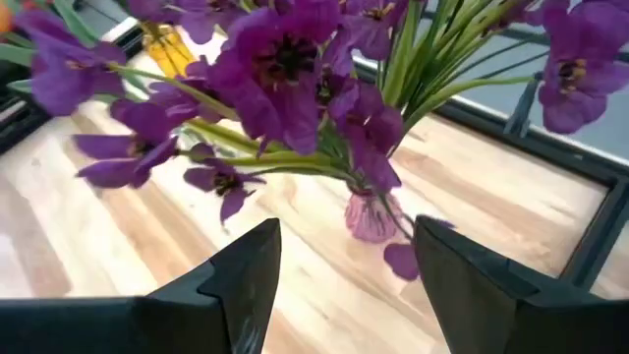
Input: the camera and pixel <66, 185> less than 9 in apart? Yes or no?
Output: No.
Input: Which of pixel <236, 301> and pixel <470, 230> is at the front, depth-wise?
Output: Pixel <236, 301>.
Input: Which is further into the scene, pixel <430, 74> or pixel <91, 224>?
Output: Pixel <91, 224>.
Input: How far back from the lens is pixel <466, 120>?
Output: About 16 in.
Input: Need depth of pixel <484, 68> from the camera.
Output: About 18 in.
